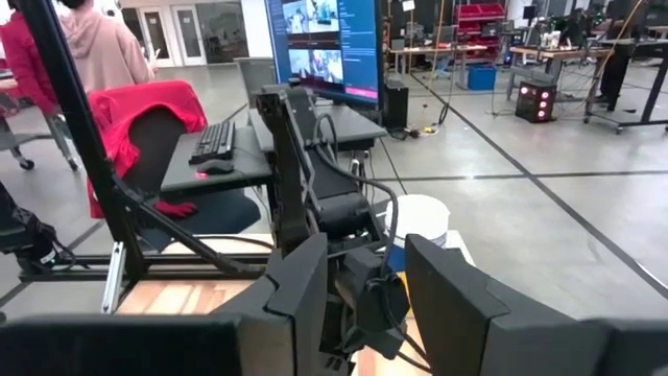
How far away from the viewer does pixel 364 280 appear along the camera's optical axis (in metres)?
0.34

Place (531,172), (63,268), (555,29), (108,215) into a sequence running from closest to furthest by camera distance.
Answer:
1. (108,215)
2. (63,268)
3. (531,172)
4. (555,29)

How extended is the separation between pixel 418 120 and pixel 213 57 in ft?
11.17

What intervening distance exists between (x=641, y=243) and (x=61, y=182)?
5121 mm

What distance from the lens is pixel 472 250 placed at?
2260mm

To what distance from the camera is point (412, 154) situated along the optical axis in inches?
150.23

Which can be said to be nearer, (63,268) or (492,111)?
(63,268)

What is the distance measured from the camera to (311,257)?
0.09 meters

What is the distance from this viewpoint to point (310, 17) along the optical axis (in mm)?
1145

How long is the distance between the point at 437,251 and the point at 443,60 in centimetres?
687.3

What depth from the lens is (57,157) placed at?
4.24 m

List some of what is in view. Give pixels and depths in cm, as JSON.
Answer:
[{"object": "monitor", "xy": [314, 47], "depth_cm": 118.8}]

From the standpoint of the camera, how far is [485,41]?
18.510 ft

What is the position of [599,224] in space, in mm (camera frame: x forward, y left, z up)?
(2432, -1925, -255)

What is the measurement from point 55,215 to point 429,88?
18.434ft

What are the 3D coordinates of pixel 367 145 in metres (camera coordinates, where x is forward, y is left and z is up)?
(1.226, -0.121, 0.156)

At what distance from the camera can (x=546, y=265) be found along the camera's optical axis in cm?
207.0

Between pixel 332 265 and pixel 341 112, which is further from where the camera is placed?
pixel 341 112
